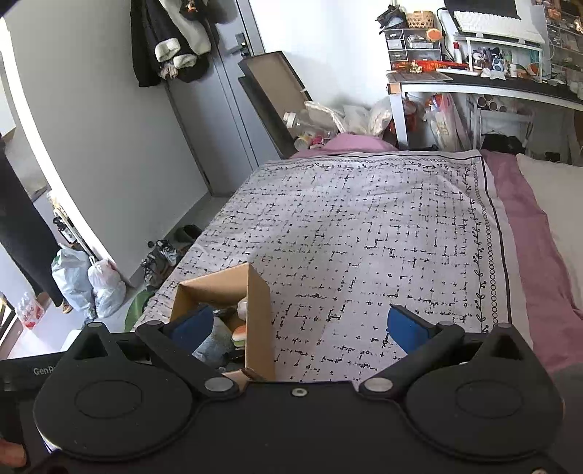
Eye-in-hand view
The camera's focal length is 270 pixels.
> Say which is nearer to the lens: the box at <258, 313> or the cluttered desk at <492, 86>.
That's the box.
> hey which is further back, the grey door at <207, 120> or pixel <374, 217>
The grey door at <207, 120> is further away.
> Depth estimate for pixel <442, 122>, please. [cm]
Depth: 91.4 centimeters.
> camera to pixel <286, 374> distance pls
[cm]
Maybe 36.8 centimeters.
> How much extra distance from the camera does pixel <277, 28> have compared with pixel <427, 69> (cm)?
23.7 centimeters.
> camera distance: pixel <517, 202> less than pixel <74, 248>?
Yes
